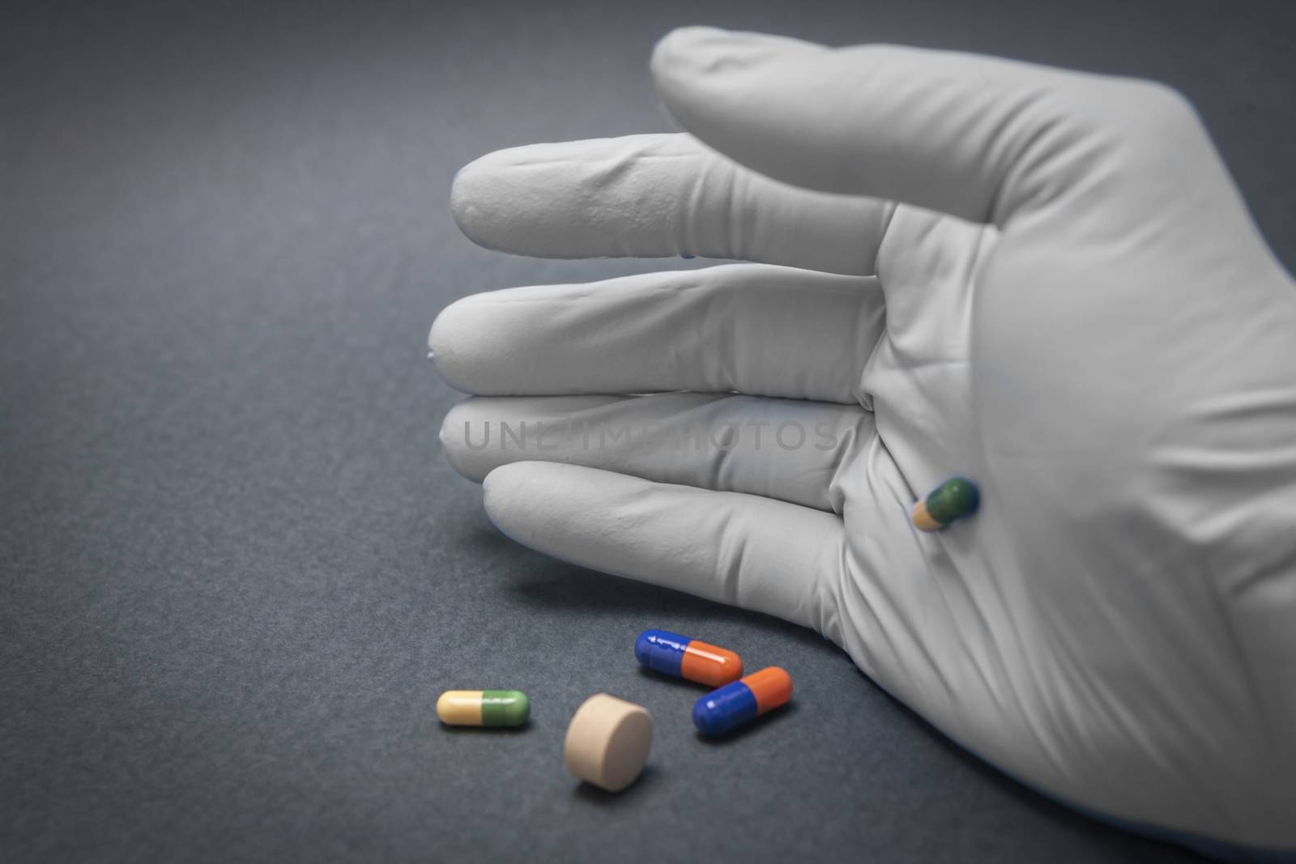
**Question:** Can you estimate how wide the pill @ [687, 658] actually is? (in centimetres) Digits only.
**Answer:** 0.6

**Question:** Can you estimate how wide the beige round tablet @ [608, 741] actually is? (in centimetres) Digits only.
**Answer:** 1.3

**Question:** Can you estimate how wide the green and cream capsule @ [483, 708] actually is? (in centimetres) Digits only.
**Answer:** 0.5

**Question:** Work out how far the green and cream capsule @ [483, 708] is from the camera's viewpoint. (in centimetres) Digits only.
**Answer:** 24.9

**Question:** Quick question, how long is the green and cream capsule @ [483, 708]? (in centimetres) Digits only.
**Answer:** 1.4

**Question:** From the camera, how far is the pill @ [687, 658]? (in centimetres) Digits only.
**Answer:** 25.7

